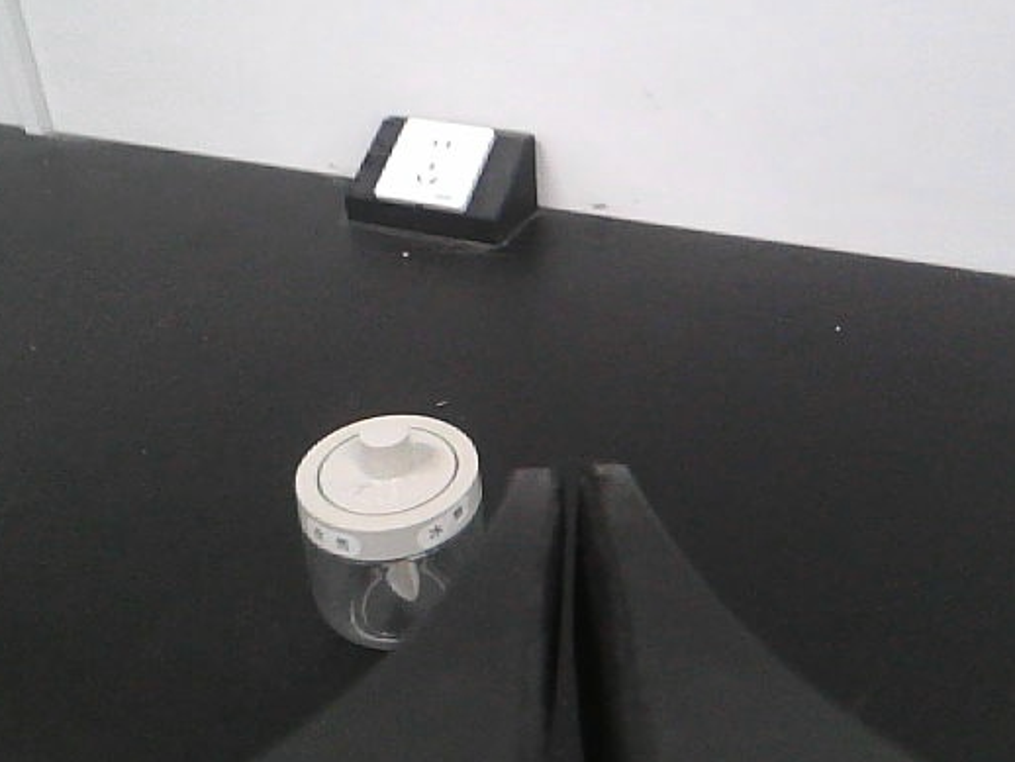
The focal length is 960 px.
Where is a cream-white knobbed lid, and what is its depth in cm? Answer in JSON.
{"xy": [386, 486], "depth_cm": 41.2}
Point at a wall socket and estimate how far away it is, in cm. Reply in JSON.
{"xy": [435, 163], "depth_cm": 83.1}
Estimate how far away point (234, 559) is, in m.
0.492
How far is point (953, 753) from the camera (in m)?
0.390
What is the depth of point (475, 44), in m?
0.827
